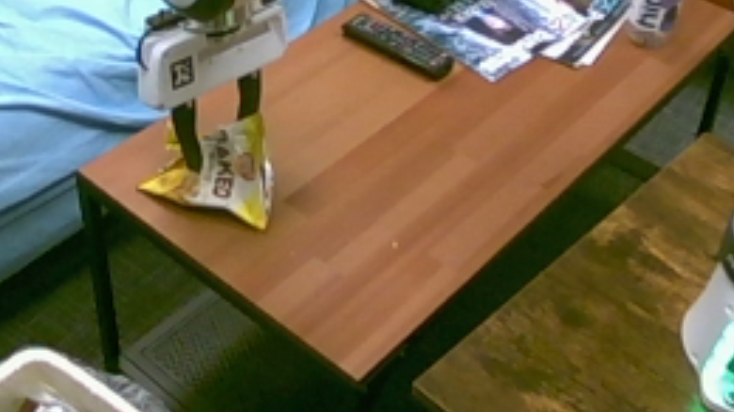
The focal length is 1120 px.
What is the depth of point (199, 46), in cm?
121.1
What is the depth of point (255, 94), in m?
1.305
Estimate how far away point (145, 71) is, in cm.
118.7
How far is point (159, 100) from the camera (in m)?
1.187
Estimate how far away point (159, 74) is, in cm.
117.9
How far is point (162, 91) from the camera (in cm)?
118.6
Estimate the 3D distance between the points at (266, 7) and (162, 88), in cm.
15.5
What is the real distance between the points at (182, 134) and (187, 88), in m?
0.065
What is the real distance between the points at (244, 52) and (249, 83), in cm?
4.7
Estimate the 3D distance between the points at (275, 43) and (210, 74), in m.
0.102
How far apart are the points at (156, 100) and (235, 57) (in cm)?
11.5
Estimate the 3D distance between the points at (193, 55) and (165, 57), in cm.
4.2
